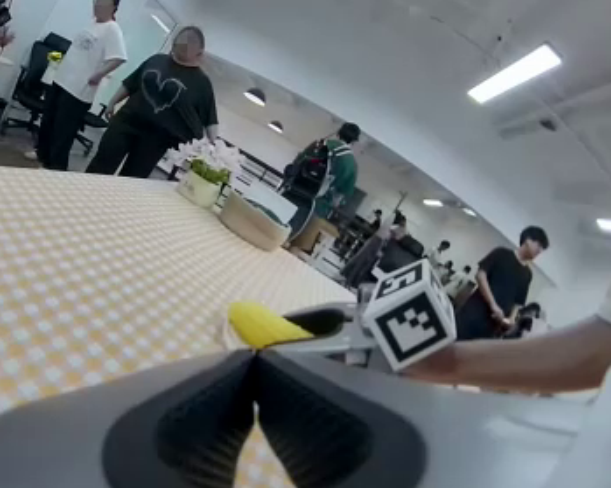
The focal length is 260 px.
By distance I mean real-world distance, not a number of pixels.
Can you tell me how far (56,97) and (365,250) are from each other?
12.597ft

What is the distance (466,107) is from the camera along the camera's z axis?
137.59 inches

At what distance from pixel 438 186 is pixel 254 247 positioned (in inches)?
152.36

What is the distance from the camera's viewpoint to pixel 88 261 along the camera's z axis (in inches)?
9.18

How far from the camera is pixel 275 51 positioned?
3.322 m

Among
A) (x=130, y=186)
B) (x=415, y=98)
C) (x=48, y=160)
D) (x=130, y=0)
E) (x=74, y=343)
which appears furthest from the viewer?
(x=415, y=98)

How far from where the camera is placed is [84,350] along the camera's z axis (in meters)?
0.155

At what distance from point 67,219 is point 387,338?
0.403 meters

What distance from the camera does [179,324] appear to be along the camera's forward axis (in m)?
0.260

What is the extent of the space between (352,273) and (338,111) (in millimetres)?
2277

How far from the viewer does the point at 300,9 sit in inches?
124.13

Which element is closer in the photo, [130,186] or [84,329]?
[84,329]

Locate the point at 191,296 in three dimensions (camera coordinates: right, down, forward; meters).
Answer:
(-0.145, 0.071, 0.320)

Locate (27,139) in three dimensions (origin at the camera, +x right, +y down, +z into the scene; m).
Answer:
(-2.761, -1.028, 1.609)

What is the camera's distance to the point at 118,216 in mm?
360

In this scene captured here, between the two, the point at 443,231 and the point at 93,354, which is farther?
the point at 443,231

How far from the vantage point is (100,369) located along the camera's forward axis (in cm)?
15.4

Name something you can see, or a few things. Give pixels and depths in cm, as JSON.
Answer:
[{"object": "cob", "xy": [268, 327], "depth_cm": 29.2}]
